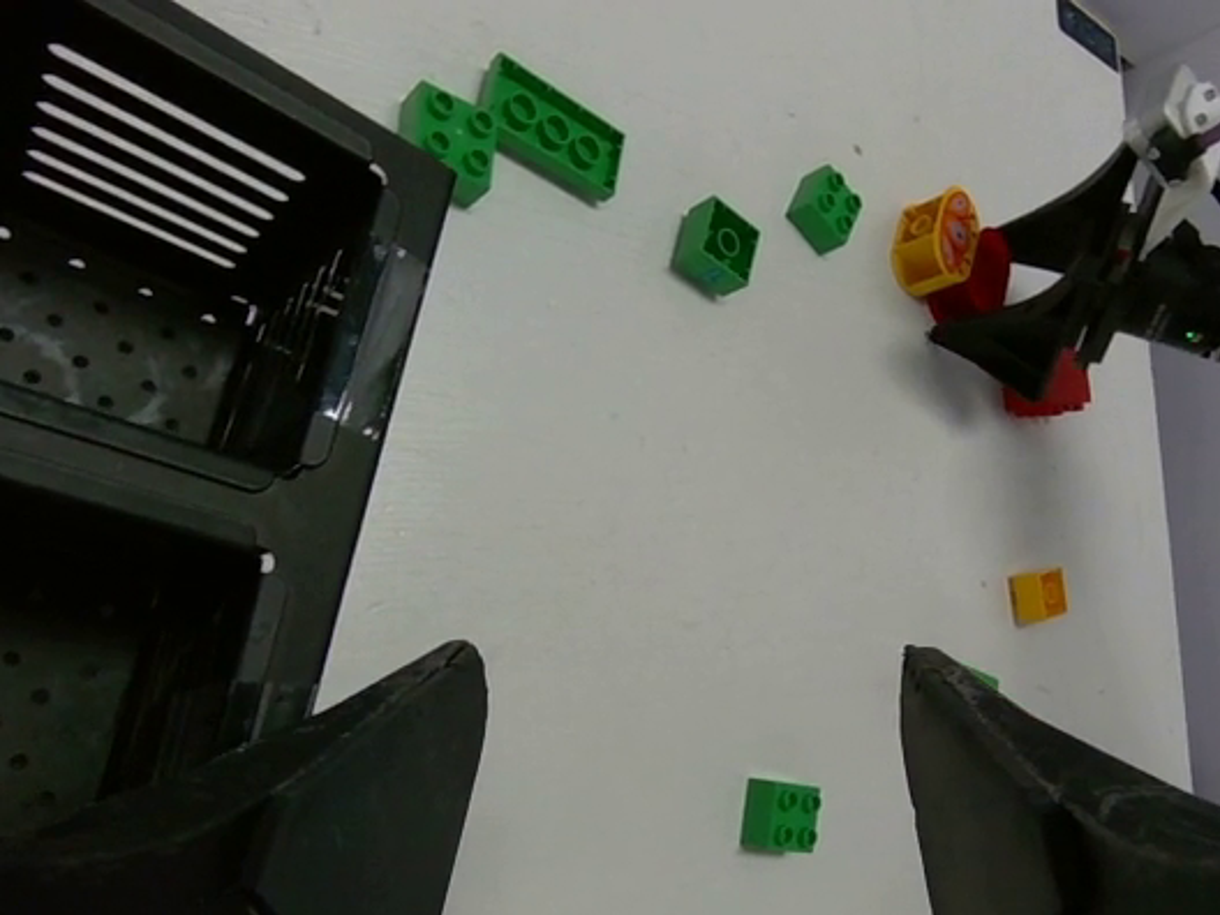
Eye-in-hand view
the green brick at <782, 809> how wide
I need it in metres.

0.036 meters

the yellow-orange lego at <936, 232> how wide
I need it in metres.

0.058 meters

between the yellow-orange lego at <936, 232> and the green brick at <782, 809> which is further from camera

the yellow-orange lego

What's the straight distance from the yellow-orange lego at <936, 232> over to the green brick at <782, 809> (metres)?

0.341 meters

